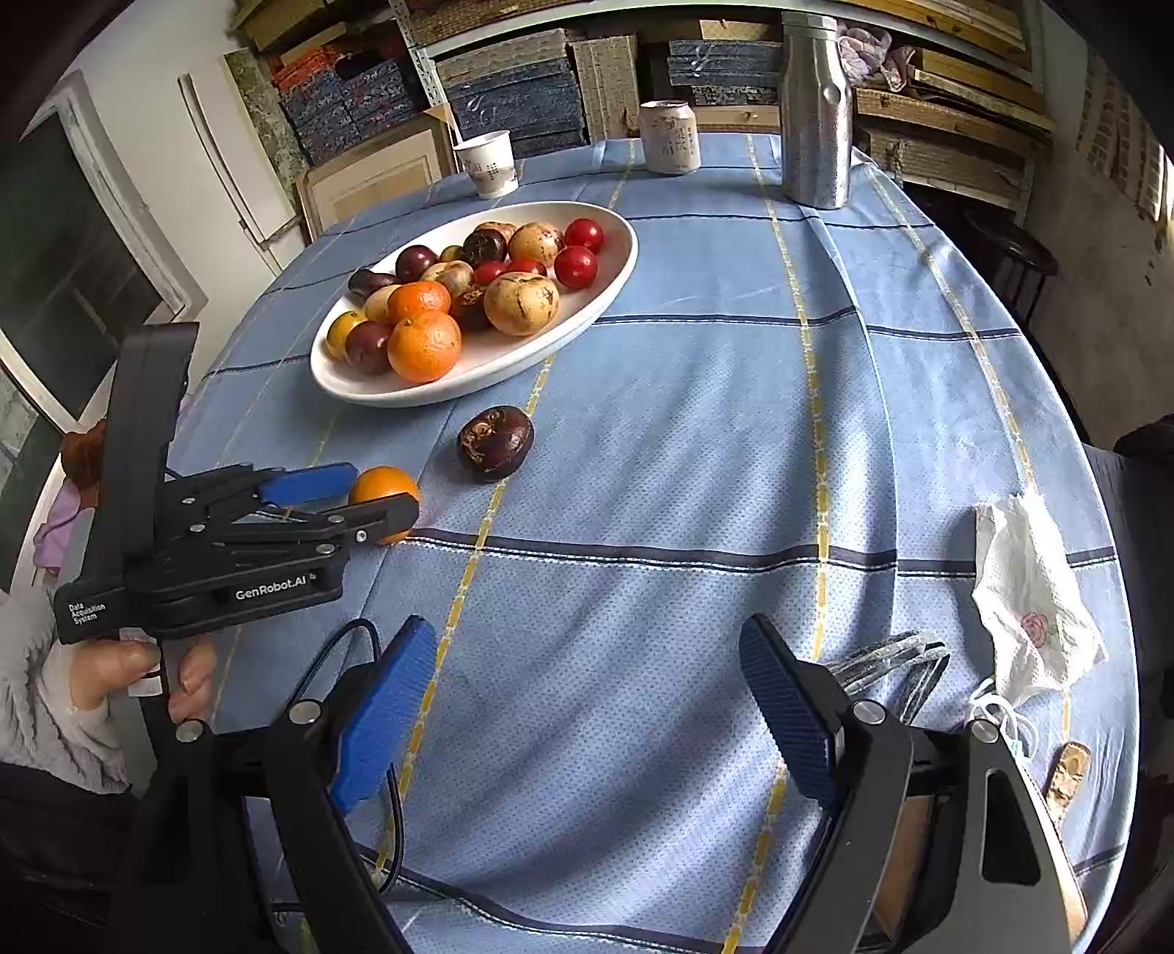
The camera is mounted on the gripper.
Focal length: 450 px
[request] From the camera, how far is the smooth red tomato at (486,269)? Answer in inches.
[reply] About 11.7 inches
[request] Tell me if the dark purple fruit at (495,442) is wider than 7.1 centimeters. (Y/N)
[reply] N
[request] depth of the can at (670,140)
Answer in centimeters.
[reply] About 37.3 centimeters
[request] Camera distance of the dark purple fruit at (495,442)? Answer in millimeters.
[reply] About 217 millimeters
